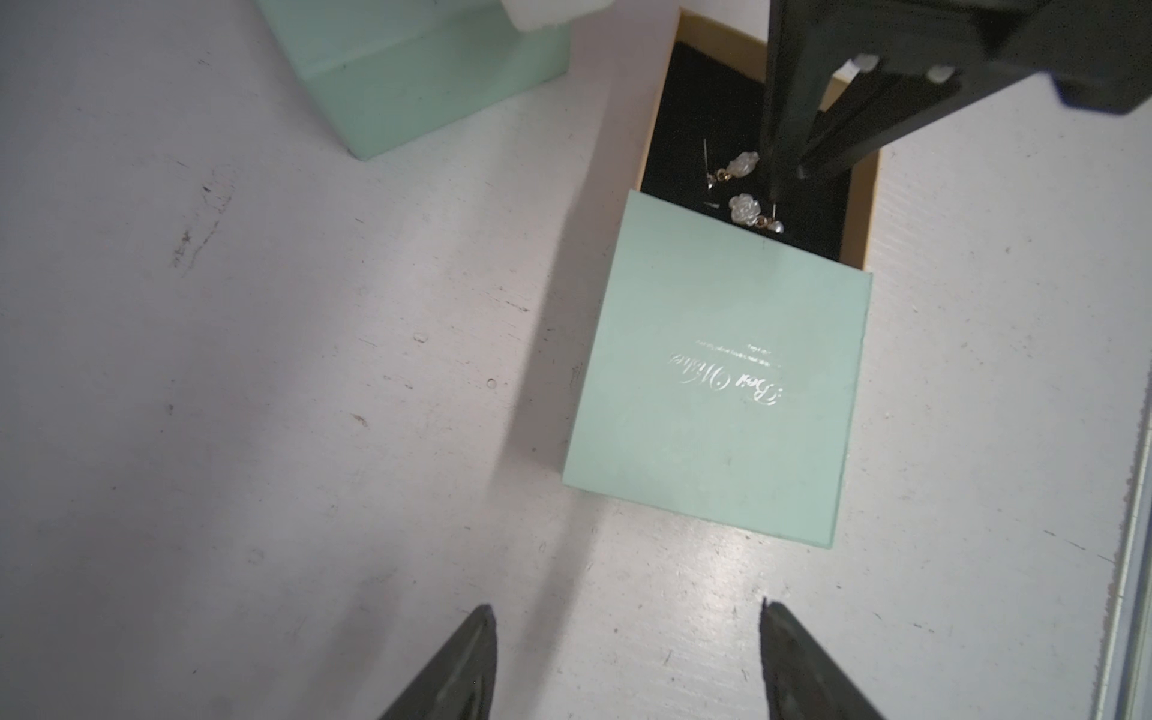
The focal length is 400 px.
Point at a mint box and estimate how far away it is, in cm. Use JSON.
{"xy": [714, 416], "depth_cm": 12.9}
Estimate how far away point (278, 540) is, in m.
0.134
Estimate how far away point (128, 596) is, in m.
0.126
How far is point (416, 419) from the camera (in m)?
0.143
